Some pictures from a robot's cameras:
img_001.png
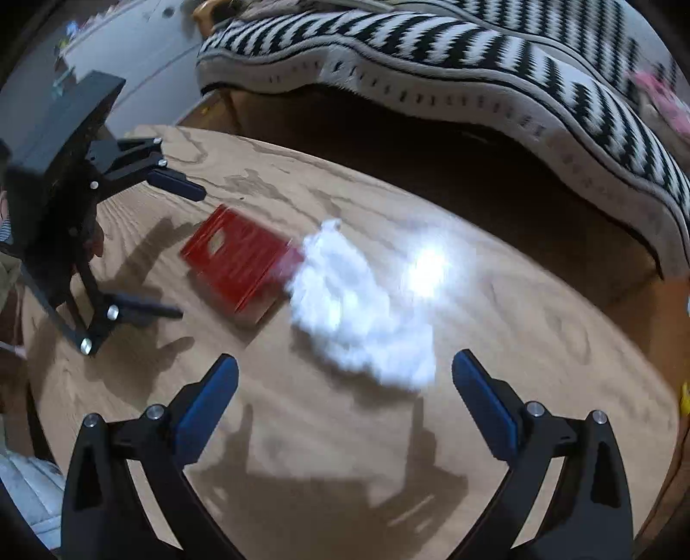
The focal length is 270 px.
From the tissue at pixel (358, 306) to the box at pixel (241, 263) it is 7.4cm.
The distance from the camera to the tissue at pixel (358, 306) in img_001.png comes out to 14.1cm.
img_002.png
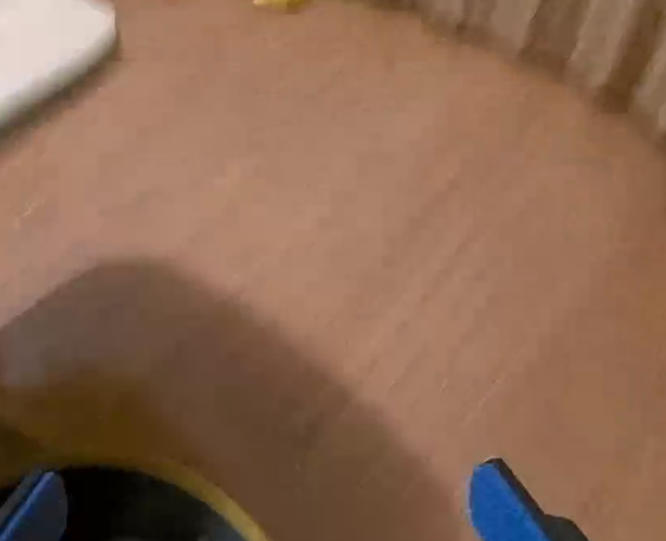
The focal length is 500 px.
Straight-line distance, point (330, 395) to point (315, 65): 88.5cm.
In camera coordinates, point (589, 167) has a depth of 106.2cm.
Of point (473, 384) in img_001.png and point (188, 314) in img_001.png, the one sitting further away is point (188, 314) in img_001.png.
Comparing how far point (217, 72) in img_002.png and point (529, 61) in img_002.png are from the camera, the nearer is point (217, 72) in img_002.png.
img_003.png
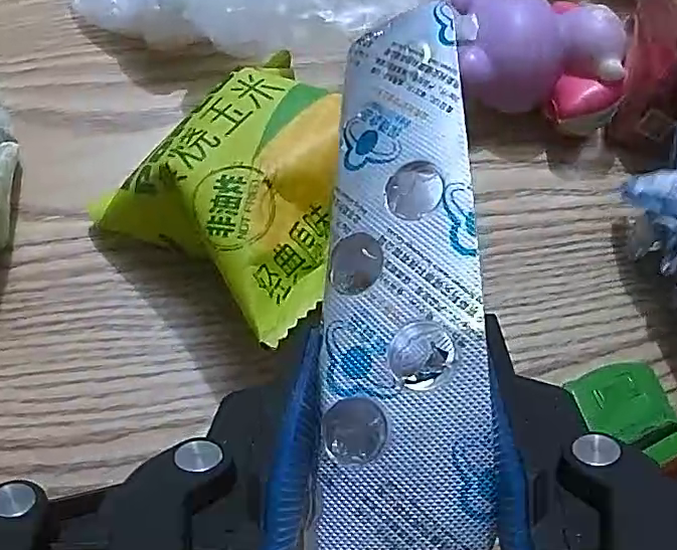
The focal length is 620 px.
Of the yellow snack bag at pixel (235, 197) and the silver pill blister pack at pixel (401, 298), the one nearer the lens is the silver pill blister pack.
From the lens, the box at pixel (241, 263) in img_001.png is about 15.1cm away.
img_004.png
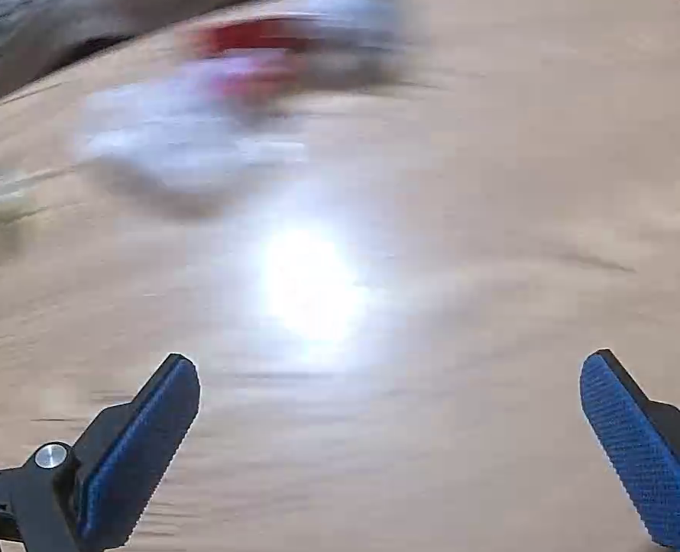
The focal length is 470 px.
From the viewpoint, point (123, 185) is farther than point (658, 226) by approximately 6.0cm.
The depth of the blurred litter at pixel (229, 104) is 32.0cm.
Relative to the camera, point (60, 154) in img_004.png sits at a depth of 31.3cm.
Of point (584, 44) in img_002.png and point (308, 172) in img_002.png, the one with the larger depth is point (584, 44) in img_002.png.
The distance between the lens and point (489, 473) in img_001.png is 11.2cm.
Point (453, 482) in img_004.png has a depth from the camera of 17.1cm.
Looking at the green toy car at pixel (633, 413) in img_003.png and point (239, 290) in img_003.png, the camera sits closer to point (239, 290) in img_003.png.
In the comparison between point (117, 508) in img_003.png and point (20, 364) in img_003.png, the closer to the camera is point (117, 508) in img_003.png.
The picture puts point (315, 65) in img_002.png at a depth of 118.4cm.
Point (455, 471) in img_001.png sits 11.6cm from the camera.
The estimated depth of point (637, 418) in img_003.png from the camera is 15.6cm.
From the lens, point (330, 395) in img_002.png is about 61.0cm away.
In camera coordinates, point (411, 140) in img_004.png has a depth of 27.9cm.
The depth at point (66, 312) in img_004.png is 23.4cm.
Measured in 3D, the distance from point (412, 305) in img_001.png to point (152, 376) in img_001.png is 19.4cm.
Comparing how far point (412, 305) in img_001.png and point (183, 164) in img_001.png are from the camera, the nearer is point (412, 305) in img_001.png.
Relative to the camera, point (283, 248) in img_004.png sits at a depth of 24.4cm.
